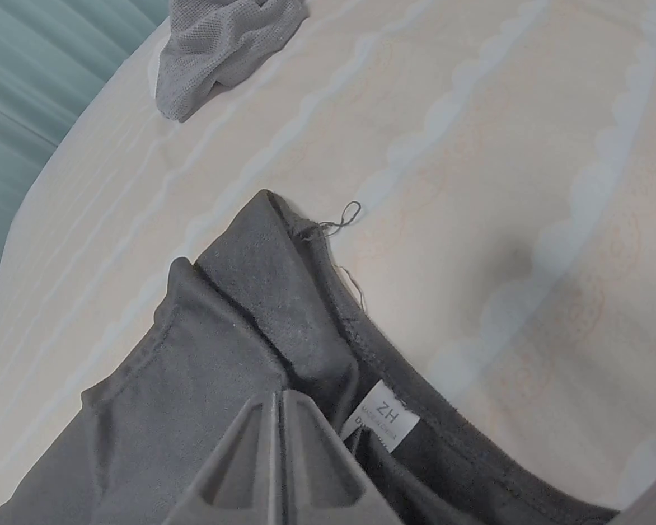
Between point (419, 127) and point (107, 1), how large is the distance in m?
1.473

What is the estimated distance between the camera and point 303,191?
0.152 m

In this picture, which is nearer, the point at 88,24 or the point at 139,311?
the point at 139,311

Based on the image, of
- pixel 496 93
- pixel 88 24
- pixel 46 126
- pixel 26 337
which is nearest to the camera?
pixel 496 93

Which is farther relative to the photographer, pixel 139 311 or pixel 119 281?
pixel 119 281

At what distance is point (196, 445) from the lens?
11.4 centimetres

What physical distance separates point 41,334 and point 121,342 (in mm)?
211

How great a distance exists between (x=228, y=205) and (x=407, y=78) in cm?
13.3

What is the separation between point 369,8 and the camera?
0.194 m

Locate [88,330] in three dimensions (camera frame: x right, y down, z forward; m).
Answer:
(-0.206, 0.064, 0.198)

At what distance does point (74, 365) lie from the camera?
190 millimetres

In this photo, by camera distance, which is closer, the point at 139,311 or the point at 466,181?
the point at 466,181

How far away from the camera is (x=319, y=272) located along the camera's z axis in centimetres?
12.7

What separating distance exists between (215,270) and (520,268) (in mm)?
131

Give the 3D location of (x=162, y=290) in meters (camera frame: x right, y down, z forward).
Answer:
(-0.108, 0.020, 0.172)

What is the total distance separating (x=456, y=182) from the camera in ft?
0.395

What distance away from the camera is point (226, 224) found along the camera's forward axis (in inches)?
6.59

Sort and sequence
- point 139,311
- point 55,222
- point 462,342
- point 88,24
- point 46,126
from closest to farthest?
1. point 462,342
2. point 139,311
3. point 55,222
4. point 88,24
5. point 46,126

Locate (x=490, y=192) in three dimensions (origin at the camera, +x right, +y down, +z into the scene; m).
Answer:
(0.068, -0.028, 0.113)

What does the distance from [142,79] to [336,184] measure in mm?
561

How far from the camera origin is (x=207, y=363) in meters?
0.127

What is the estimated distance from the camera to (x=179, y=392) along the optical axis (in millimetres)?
129

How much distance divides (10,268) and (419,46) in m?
0.926
